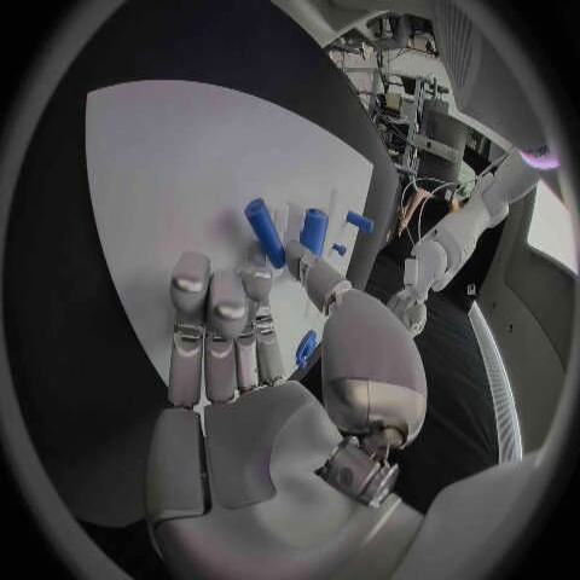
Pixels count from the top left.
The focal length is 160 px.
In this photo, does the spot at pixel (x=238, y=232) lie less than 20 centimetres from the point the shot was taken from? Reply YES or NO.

YES

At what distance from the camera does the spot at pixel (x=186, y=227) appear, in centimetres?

about 8.6 centimetres

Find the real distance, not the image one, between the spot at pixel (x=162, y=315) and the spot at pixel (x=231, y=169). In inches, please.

about 3.7 inches

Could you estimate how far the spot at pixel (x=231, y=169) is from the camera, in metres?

about 0.091 metres

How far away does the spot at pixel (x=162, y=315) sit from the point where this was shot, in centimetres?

about 9.4 centimetres

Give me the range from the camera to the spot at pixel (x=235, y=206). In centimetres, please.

about 10.5 centimetres

